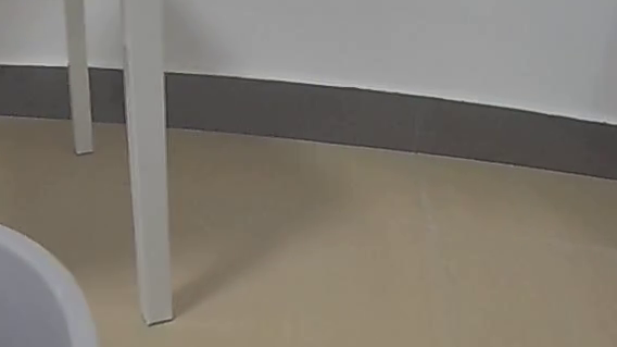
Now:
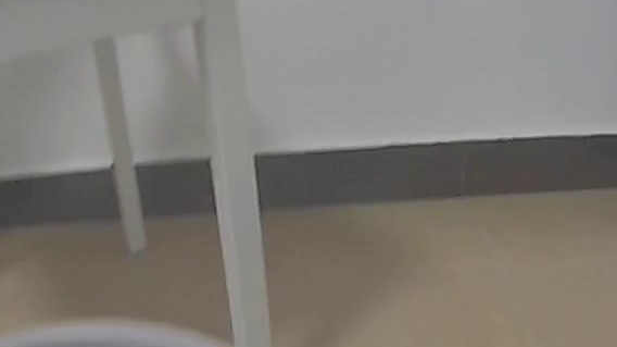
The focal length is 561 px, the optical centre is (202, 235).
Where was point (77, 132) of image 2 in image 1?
[39, 29]
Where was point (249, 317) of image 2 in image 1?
[148, 231]
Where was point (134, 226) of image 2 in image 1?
[82, 128]
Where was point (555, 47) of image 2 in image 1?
[532, 20]
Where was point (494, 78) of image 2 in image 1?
[464, 40]
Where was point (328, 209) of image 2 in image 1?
[277, 141]
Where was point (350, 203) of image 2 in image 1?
[299, 139]
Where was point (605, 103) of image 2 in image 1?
[574, 87]
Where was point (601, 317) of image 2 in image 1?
[511, 295]
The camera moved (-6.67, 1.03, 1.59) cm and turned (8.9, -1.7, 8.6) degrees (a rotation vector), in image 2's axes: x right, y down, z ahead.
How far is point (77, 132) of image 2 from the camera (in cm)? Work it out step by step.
In image 1: (39, 29)
Lens distortion: too large to triangulate
Estimated depth ~ 86.4 cm
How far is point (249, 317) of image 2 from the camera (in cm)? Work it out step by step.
In image 1: (148, 231)
Lens distortion: small
Without the rotation = (148, 231) rotated by (-8.9, 1.7, -8.6) degrees = (171, 325)
Parallax in x = 171 - 249 = -78 px
Pixels from centre = 171 - 202 = -31 px
Depth = (focal length * move right - pixels from centre * move ahead) / parallax = (561 * (-6.67) - (-31) * 1.59) / (-78) = (-3741.87 - (-49.29)) / (-78) = -3692.58 / (-78) = 47.3 cm
